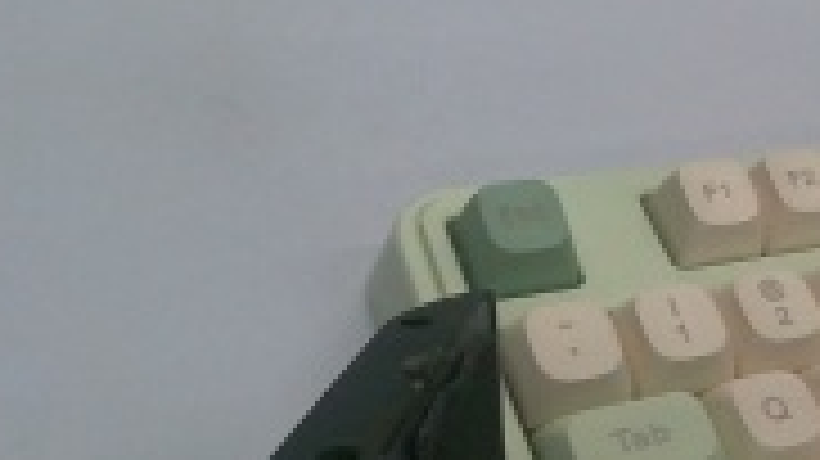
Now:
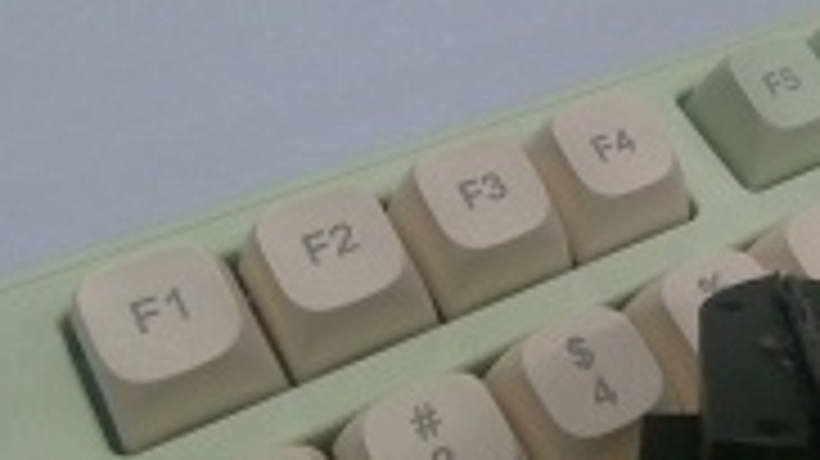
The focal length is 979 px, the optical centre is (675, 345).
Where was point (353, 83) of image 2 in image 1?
[727, 132]
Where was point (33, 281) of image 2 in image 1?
[623, 176]
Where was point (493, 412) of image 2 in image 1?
out of view
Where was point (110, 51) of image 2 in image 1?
[574, 89]
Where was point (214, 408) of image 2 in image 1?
[731, 253]
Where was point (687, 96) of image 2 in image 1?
out of view
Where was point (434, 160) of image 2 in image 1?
out of view
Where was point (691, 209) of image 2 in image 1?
out of view
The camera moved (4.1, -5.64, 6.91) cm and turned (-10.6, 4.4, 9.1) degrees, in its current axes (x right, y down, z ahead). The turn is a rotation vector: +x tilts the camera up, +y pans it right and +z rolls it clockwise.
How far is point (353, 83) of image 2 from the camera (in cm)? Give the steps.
Same point in image 1: (727, 132)
Lens distortion: small
Without the rotation = (727, 132) rotated by (10.6, -4.4, -9.1) degrees = (601, -67)
Disparity in x = 601 − 353 = 248 px
Pixels from centre = 601 − 675 = -74 px
Depth = (focal length × move right − pixels from centre × move ahead) / disparity = (979 × 4.1 − (-74) × 6.91) / 248 = (4013.9 − (-511.34)) / 248 = 4525.24 / 248 = 18.2 cm
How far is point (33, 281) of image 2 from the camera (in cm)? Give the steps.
Same point in image 1: (623, 176)
Lens distortion: small
Without the rotation = (623, 176) rotated by (10.6, -4.4, -9.1) degrees = (500, -3)
Disparity in x = 500 − 33 = 467 px
Pixels from centre = 500 − 675 = -175 px
Depth = (focal length × move right − pixels from centre × move ahead) / disparity = (979 × 4.1 − (-175) × 6.91) / 467 = (4013.9 − (-1209.25)) / 467 = 5223.15 / 467 = 11.2 cm
